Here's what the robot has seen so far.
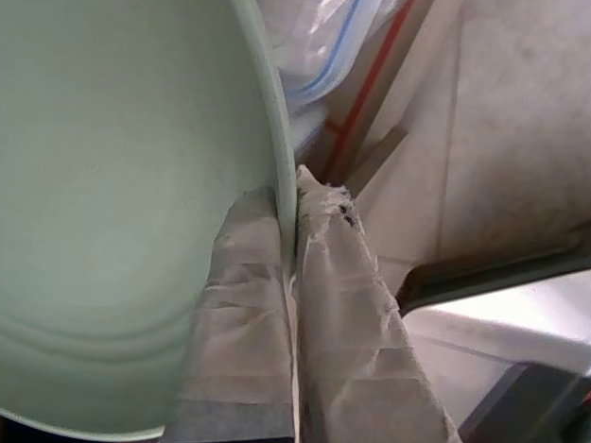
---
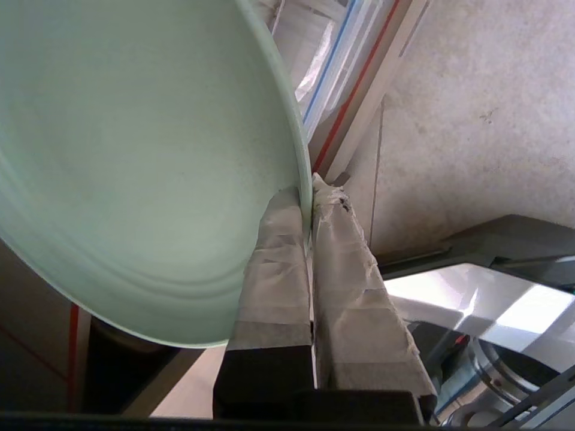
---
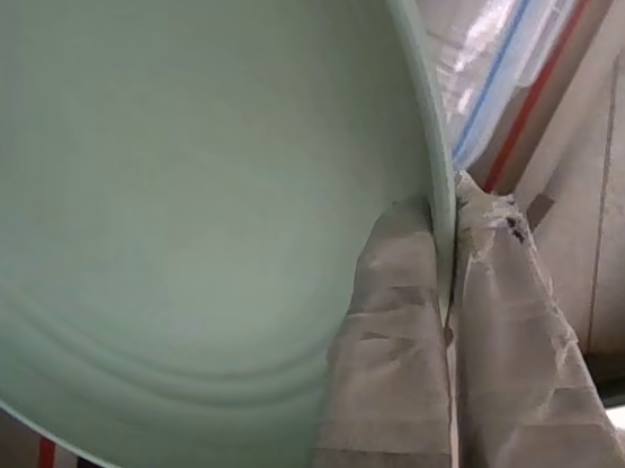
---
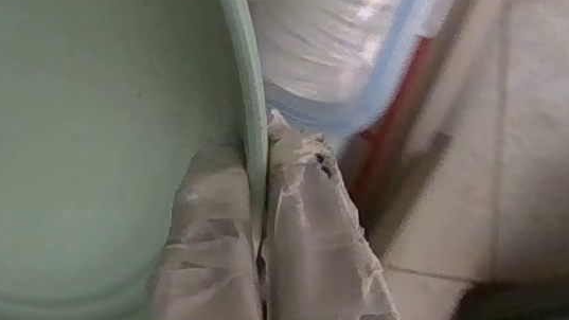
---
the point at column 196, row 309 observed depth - 9 centimetres
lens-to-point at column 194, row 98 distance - 15 centimetres
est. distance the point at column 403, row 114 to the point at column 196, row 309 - 53 centimetres
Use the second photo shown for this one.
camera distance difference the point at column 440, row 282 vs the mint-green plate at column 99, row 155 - 28 centimetres
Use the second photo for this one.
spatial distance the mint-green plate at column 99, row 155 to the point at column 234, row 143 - 8 centimetres
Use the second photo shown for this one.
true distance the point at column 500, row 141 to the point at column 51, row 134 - 60 centimetres
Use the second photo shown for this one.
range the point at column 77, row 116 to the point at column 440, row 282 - 43 centimetres
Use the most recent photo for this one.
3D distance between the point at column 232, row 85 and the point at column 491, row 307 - 44 centimetres
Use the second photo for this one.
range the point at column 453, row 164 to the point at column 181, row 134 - 57 centimetres
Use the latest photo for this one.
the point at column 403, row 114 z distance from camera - 60 centimetres
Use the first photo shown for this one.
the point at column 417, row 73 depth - 60 centimetres
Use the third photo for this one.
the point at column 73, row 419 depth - 21 centimetres
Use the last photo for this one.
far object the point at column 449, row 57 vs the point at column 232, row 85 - the point at column 449, row 57
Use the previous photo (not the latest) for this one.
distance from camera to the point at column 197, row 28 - 16 centimetres
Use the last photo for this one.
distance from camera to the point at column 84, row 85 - 16 centimetres
